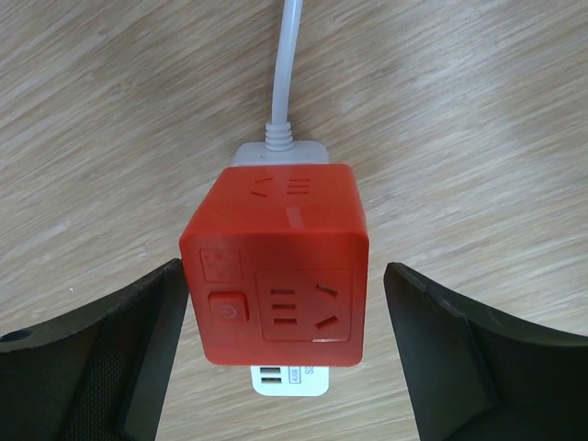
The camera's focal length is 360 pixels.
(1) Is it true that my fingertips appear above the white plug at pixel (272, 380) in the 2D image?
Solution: yes
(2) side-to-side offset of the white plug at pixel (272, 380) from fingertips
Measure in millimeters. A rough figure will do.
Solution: left 11
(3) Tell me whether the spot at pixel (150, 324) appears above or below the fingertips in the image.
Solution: below
